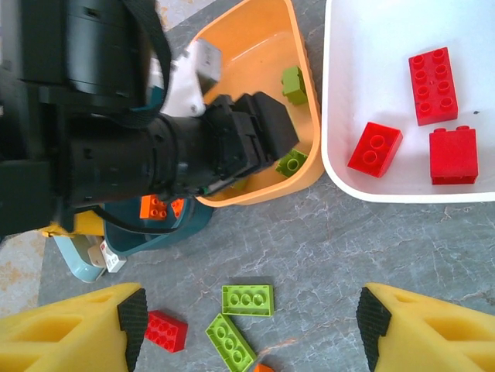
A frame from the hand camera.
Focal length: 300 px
To bring the orange lego at (153, 209) toward the square red lego at (452, 147), should the gripper drag it leftward in the image?
No.
If someone behind the camera can't find the orange lego at (153, 209), should I say check to the right or left of the small green lego at (234, 350)?
Left.
To make the square red lego at (452, 147)'s bounding box enclose the small green lego at (234, 350) as well, do you extend it on the left or right side?
Left.
